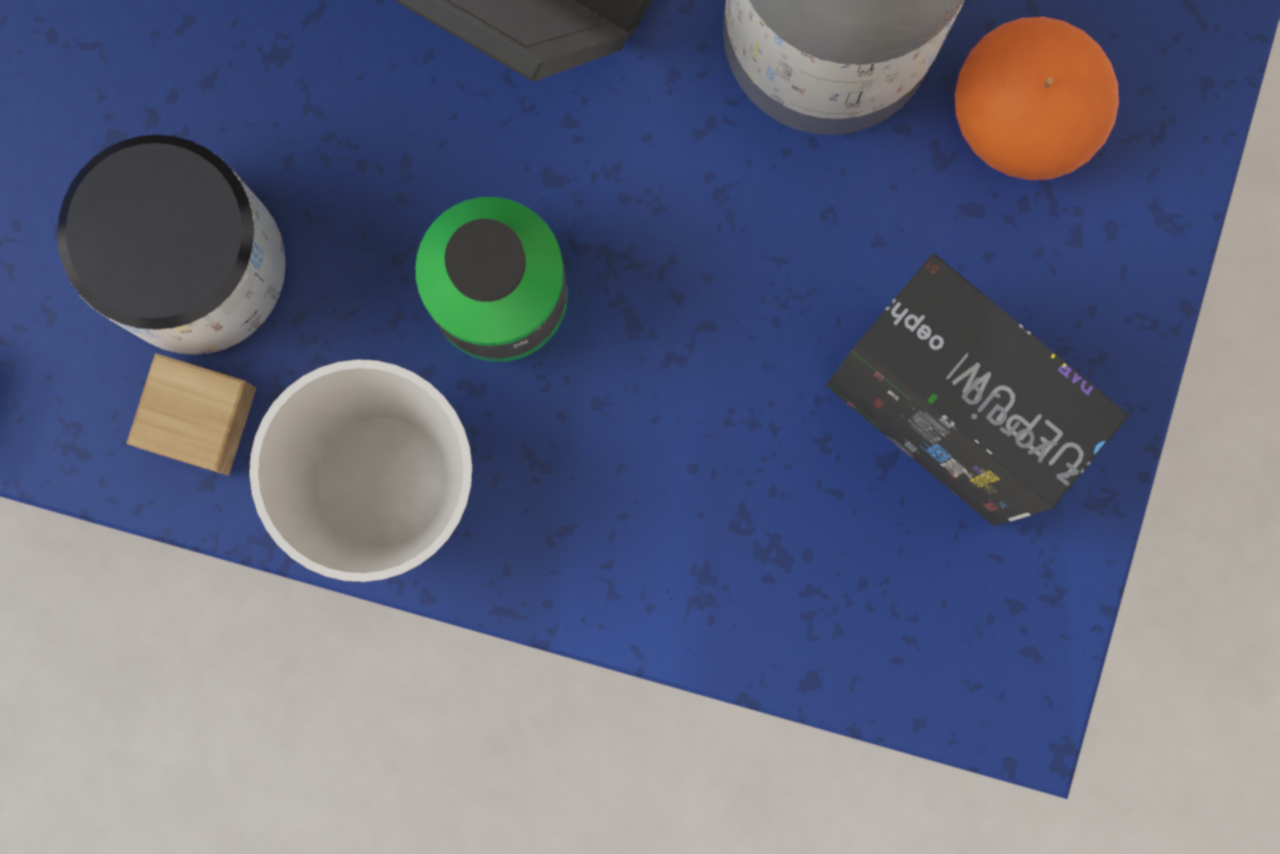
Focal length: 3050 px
### Which is nearer in depth, the box at (975, 397) or pixel (32, 447)?
the box at (975, 397)

### Can you tell how far the cup at (360, 470) is from the camera? In cm, please.
124 cm

### Need the farther of the cube at (191, 414) and pixel (1278, 707) from the camera.
pixel (1278, 707)

### Pixel (510, 451) is how far from the camera? In cm, please.
125 cm

### Could you figure out which of pixel (217, 245) and pixel (29, 817) is farther away?
pixel (29, 817)

